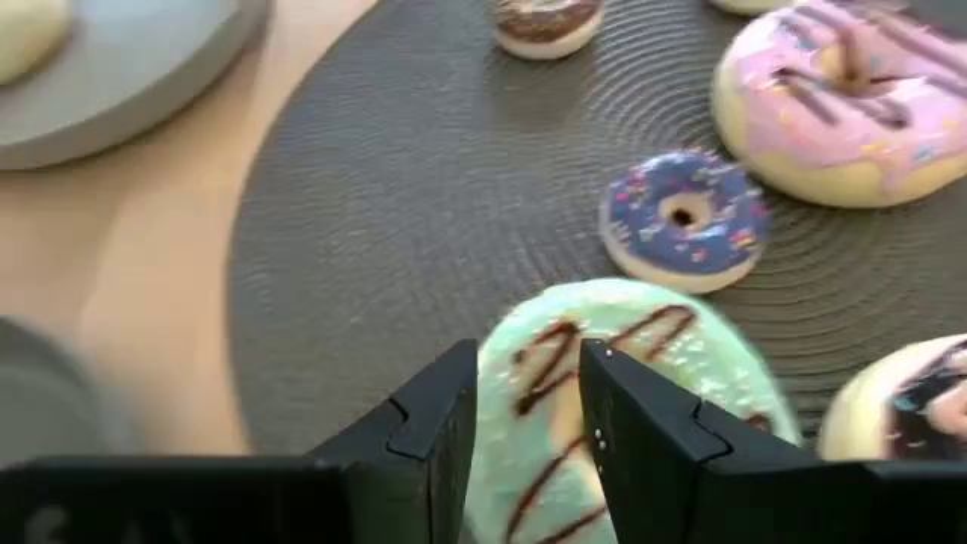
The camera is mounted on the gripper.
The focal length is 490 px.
lateral/vertical alignment correction for the white donut seen at (38, 35)
Options: right by 19.7 centimeters, up by 8.1 centimeters | left by 19.7 centimeters, down by 8.1 centimeters | left by 19.7 centimeters, up by 8.1 centimeters | right by 19.7 centimeters, down by 8.1 centimeters
left by 19.7 centimeters, up by 8.1 centimeters

How much more forward travel do the fingers need to be level with the chocolate-iced donut seen at (546, 27)?
Options: 7.8 centimeters | 12.3 centimeters
12.3 centimeters

left/right distance from the fingertips to the chocolate-iced donut seen at (546, 27)
(Unit: centimetres)
Right by 1.3 centimeters

what's the forward distance to the white donut seen at (38, 35) from the fingertips along the approach axis
Options: 5.2 centimeters | 12.7 centimeters | 19.7 centimeters | 8.1 centimeters
12.7 centimeters

